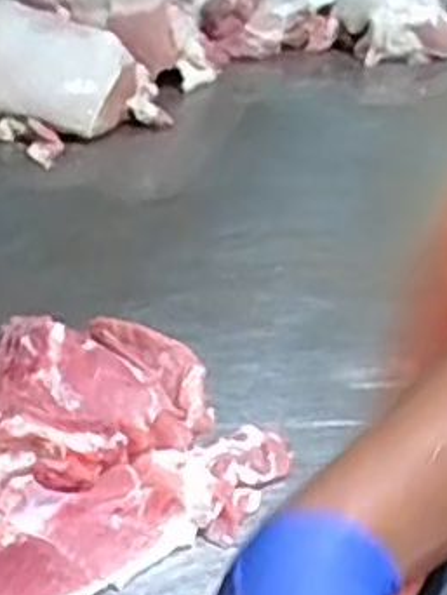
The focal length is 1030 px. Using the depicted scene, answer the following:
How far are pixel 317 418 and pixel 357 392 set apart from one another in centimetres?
6.2

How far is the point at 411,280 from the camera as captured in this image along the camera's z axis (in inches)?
46.77

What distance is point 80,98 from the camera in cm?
137.1

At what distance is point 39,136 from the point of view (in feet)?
4.57

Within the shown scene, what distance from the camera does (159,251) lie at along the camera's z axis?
45.60 inches

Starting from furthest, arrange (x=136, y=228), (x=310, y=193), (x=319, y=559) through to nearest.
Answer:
(x=310, y=193)
(x=136, y=228)
(x=319, y=559)

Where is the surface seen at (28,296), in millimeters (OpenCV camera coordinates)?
(-228, -1, 1198)

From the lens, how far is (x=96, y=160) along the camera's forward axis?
143.8cm

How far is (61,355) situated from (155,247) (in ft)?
1.05

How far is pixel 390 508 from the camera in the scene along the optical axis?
326mm

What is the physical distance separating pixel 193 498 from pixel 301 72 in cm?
99.5

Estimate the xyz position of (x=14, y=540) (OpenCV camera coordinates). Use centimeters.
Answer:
(-15.4, 17.9, 74.0)

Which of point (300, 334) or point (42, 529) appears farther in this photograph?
point (300, 334)

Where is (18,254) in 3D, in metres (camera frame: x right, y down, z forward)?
(-0.239, -0.049, 1.198)

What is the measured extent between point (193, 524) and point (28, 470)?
0.15 meters

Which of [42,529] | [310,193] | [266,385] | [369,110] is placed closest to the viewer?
[42,529]

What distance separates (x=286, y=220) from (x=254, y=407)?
1.251 feet

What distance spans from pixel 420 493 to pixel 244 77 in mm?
1364

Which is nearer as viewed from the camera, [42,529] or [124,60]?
[42,529]

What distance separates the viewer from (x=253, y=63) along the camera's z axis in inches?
65.15

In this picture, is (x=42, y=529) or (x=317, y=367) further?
(x=317, y=367)

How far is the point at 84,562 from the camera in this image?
0.77 meters

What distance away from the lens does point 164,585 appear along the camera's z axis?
2.617 feet
